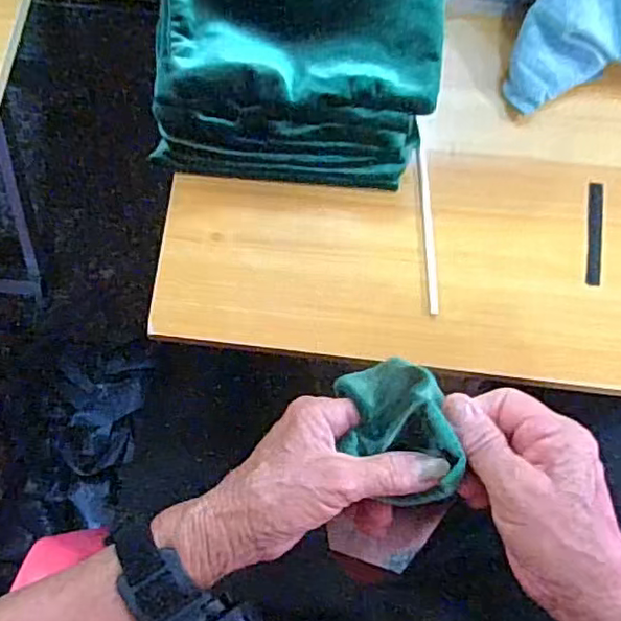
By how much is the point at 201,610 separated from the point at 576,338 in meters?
0.29

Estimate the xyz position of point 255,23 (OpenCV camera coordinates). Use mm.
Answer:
(-39, -185, 429)

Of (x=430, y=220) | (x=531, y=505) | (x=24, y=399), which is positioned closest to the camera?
(x=531, y=505)

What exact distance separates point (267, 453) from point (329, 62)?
25.1 centimetres

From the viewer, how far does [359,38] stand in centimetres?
42.8

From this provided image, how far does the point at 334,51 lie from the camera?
428 mm

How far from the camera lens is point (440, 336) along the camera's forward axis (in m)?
0.43

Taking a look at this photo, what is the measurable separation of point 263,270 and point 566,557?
0.24m

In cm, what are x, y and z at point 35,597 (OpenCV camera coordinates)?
(-14.4, 15.0, 30.9)

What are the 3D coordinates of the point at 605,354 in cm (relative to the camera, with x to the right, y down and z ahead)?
(18.3, 3.0, 43.9)

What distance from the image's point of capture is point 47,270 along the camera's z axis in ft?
2.94

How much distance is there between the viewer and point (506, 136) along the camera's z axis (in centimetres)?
48.7

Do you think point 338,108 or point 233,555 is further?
point 338,108

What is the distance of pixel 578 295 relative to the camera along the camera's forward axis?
0.45 m

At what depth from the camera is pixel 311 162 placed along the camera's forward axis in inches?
18.00

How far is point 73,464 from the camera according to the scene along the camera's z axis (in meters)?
0.80

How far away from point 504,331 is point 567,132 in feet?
0.52

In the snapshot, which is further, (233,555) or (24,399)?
(24,399)

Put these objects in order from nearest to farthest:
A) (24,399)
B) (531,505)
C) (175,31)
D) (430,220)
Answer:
(531,505) → (175,31) → (430,220) → (24,399)

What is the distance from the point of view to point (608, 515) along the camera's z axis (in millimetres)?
325

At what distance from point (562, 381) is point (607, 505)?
0.11 metres

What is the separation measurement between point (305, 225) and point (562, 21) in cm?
22.3

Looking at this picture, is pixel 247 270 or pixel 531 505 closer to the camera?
pixel 531 505
